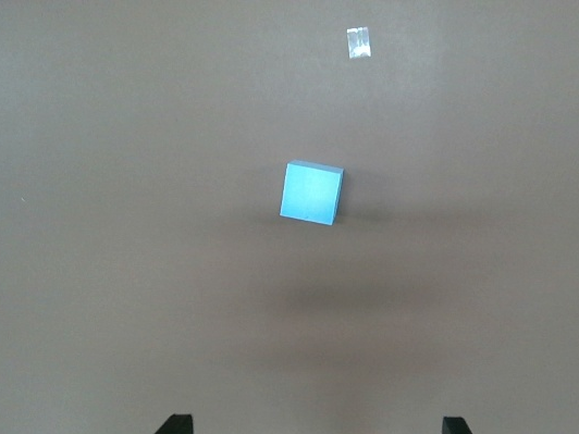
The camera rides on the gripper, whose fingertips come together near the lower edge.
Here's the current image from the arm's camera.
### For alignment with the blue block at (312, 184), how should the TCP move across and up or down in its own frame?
Left by 2.8 cm, then up by 12.6 cm.

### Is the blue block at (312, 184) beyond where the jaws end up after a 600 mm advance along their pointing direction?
No.

